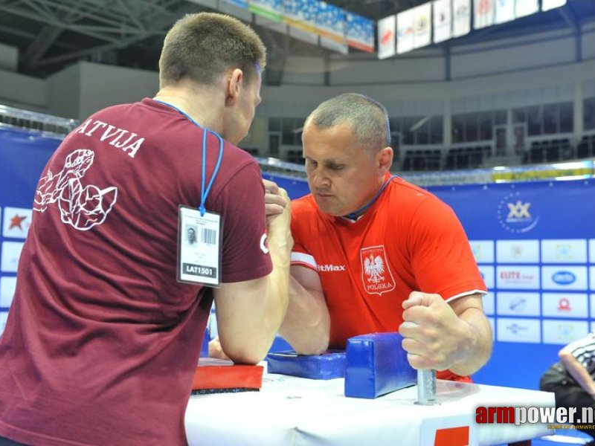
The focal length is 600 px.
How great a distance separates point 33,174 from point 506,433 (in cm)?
341

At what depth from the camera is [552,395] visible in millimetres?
1109

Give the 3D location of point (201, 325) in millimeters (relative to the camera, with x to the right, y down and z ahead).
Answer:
(-166, 179, 1046)

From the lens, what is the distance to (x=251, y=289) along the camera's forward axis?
1.07 m

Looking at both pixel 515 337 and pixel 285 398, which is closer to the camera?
pixel 285 398

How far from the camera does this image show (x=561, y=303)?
481cm

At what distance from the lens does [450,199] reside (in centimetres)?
533

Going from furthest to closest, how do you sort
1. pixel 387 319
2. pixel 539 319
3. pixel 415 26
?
pixel 415 26, pixel 539 319, pixel 387 319

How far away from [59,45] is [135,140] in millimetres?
15440

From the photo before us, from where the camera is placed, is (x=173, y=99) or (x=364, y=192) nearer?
(x=173, y=99)

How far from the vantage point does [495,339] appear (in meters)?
5.13

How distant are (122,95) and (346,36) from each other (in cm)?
648

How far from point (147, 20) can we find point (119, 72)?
1.29m

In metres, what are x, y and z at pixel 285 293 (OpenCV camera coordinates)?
(-0.02, 0.14, 1.19)

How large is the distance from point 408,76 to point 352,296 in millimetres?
15559

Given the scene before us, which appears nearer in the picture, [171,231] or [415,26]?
[171,231]

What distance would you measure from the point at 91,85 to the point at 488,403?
1313 cm

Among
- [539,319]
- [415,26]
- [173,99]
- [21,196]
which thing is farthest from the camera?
[415,26]

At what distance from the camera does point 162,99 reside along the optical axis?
117 cm

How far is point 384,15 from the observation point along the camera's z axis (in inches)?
579

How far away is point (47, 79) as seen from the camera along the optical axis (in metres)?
13.9

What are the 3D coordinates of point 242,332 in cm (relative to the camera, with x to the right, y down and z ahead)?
(-10, 20, 109)

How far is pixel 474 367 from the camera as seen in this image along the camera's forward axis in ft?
4.23
